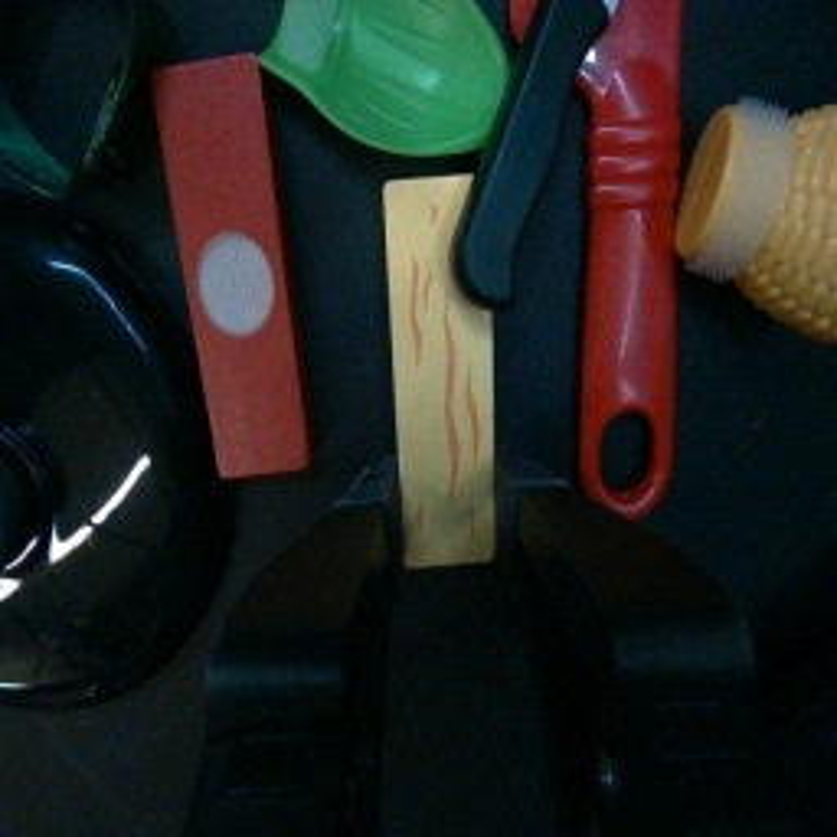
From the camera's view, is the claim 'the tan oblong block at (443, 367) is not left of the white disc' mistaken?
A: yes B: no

B

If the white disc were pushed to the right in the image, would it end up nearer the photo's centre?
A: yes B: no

A

